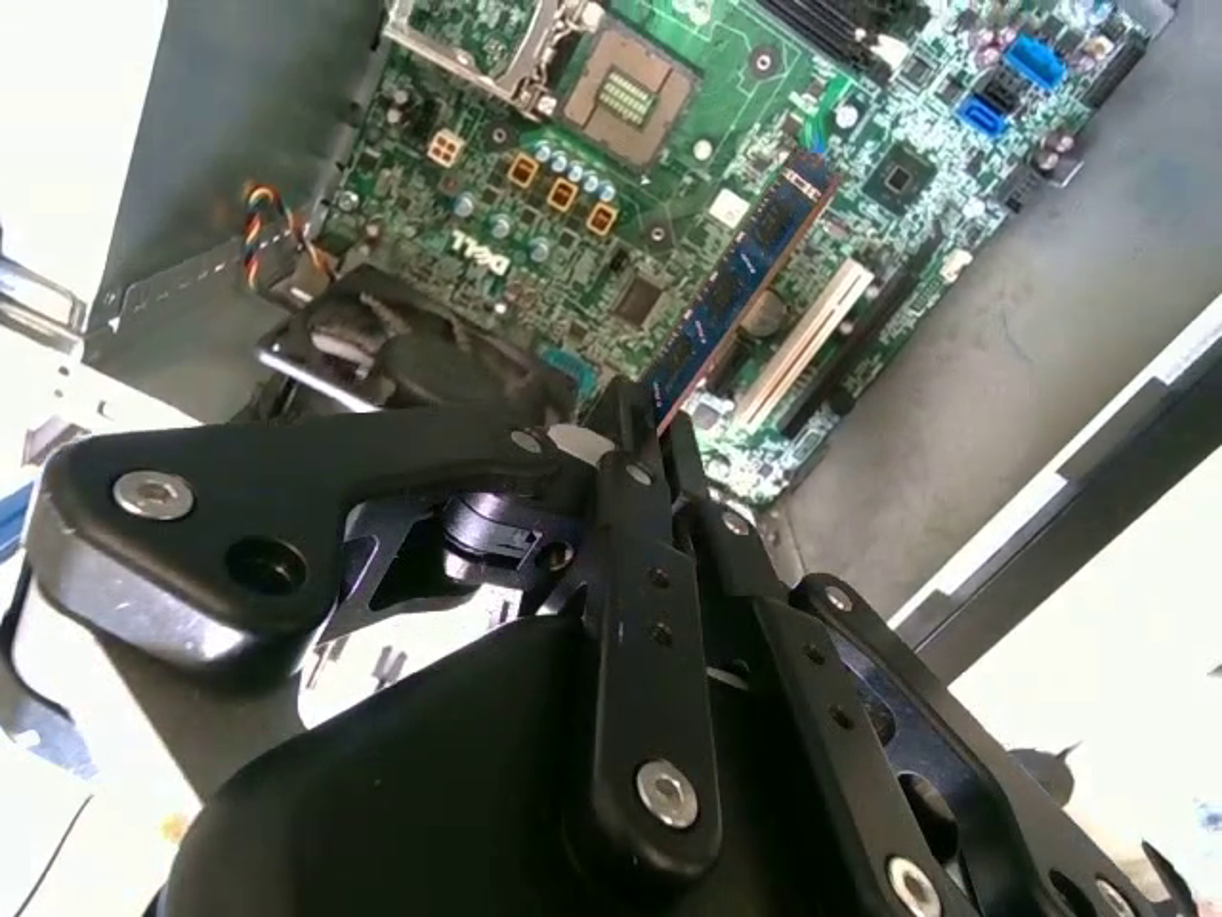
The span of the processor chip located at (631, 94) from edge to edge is 40 mm.
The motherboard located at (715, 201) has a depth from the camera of 311 mm.
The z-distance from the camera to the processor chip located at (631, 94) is 293 mm.
